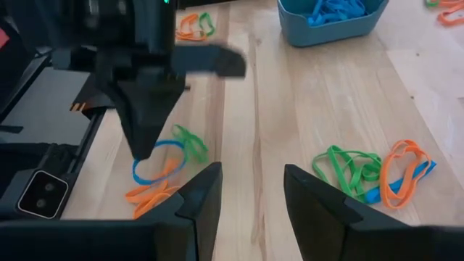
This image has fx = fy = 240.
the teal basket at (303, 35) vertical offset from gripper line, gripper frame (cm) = up: 6.7
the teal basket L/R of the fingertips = right
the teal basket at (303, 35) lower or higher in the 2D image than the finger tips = higher
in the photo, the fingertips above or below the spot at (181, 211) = above
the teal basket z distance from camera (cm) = 34.6
